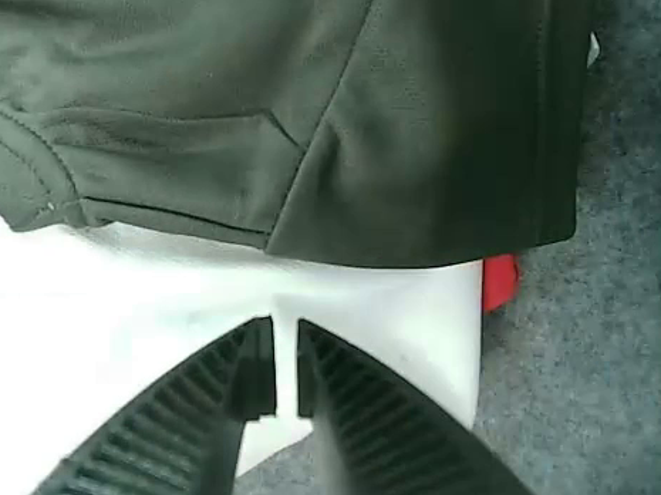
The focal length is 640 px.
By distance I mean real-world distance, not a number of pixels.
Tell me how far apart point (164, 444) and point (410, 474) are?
0.035 metres

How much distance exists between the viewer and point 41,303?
17.1 cm

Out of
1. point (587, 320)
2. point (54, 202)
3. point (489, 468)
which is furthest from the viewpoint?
point (587, 320)

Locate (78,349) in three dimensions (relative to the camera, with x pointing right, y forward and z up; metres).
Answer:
(-0.067, 0.170, -0.027)

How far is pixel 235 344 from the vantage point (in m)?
0.121

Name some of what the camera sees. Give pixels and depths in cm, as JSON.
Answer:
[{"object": "white shirt", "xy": [74, 354], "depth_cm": 17.0}]

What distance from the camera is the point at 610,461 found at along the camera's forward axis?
24.9 centimetres

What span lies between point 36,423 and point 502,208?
14.5 centimetres

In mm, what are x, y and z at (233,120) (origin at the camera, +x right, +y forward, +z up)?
(-26, 173, 35)

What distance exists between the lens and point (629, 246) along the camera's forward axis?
0.240 metres

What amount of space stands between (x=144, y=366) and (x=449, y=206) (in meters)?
0.093

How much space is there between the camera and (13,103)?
0.571 ft

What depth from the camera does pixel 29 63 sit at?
17.8 centimetres

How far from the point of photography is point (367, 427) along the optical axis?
0.328ft

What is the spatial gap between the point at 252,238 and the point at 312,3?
64 millimetres

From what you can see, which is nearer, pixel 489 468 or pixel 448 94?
pixel 489 468

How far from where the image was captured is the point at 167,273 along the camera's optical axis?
0.552 feet

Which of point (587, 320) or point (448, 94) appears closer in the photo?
point (448, 94)
